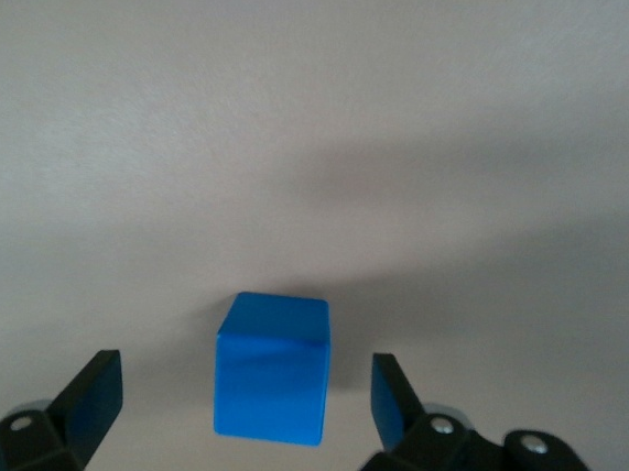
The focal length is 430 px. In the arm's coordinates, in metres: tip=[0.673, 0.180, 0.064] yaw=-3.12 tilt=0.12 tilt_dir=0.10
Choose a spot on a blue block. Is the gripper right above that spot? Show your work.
Blue block: at (273, 370)
Spot straight below the gripper: (257, 345)
Offset right in the picture ~ 0.007 m
Offset up in the picture ~ -0.011 m
Picture right, in the arm's axes = (cos(yaw), sin(yaw)) = (cos(-3.12), sin(-3.12)) = (-1.000, -0.022)
Picture up, in the arm's axes = (-sin(yaw), cos(yaw)) = (0.022, -1.000)
Move = offset right * picture right + offset up * picture up = 0.007 * (-1.000, -0.022) + (-0.011) * (0.022, -1.000) = (-0.007, 0.011) m
Goal = tip + move = (0.673, 0.180) + (-0.007, 0.011) = (0.666, 0.191) m
Length of the move = sqrt((-0.007)**2 + 0.011**2) = 0.013 m
Lined up (within 0.02 m)? 0.013 < 0.02, so yes
